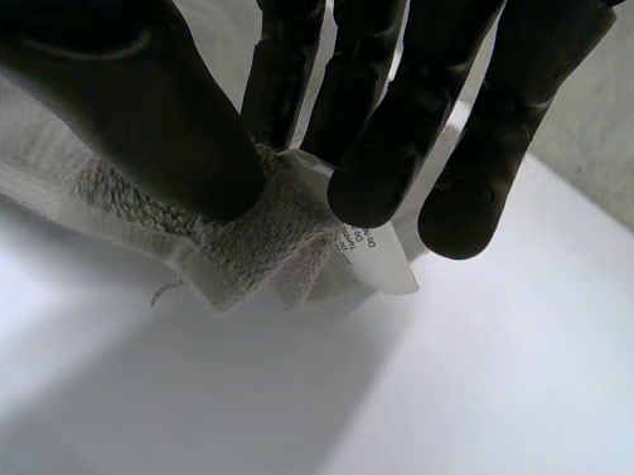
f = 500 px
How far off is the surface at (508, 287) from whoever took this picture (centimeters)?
Close to 28 centimeters.
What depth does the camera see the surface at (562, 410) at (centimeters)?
That's 23 centimeters.
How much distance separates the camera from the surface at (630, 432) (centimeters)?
24 centimeters.
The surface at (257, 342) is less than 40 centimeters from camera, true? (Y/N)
Y.
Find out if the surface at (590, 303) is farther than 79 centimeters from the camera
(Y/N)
N.
